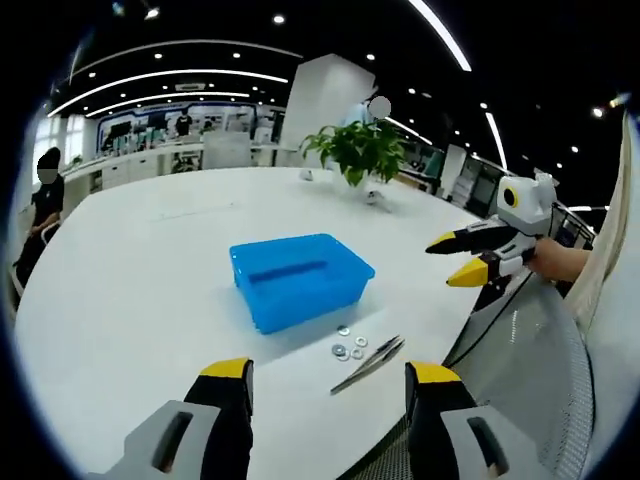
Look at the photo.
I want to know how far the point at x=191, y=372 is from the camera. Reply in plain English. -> The depth is 15.4cm.
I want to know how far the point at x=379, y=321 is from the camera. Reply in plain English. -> The depth is 27.8cm.
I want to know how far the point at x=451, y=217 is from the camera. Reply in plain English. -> The depth is 101.6cm.
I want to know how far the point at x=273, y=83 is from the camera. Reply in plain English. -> The depth is 332.5cm.
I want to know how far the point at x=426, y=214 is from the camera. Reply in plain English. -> The depth is 88.7cm.
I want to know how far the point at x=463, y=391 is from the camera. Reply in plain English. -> The depth is 6.6cm.
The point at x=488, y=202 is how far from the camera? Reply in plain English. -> Maybe 403.3cm.
